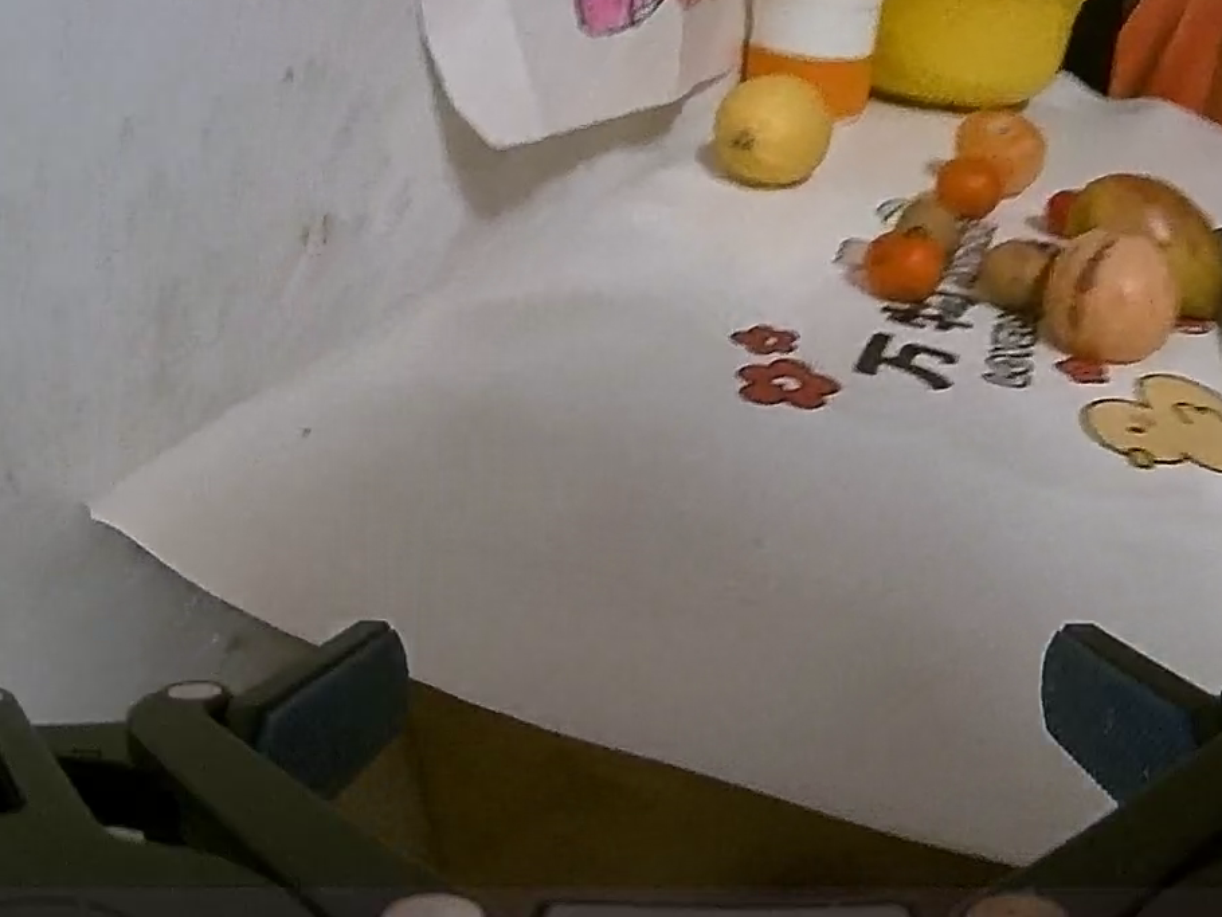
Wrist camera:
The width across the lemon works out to 0.056 meters.
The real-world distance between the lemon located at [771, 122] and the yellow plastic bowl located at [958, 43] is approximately 0.230 meters.
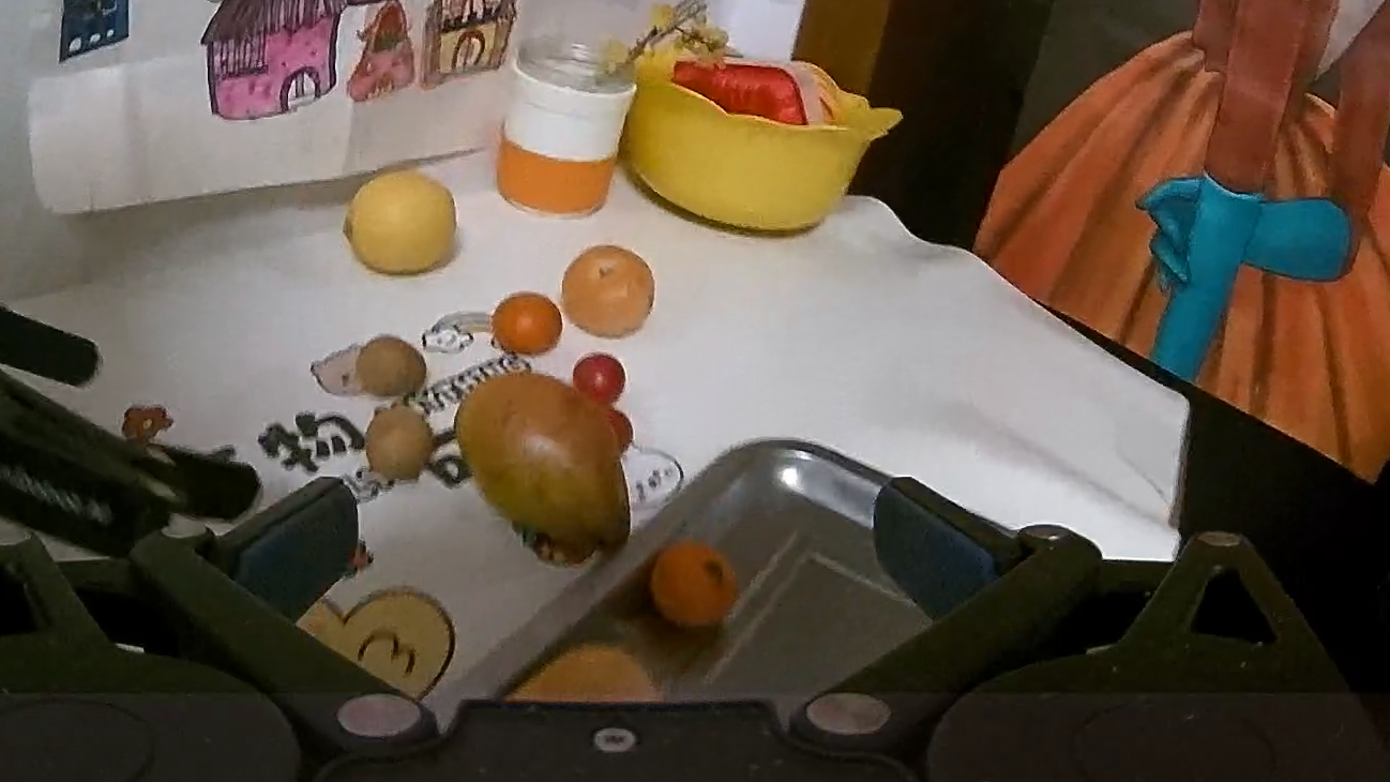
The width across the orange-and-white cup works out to 0.076 meters.
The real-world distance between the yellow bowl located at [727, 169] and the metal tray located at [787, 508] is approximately 0.269 meters.
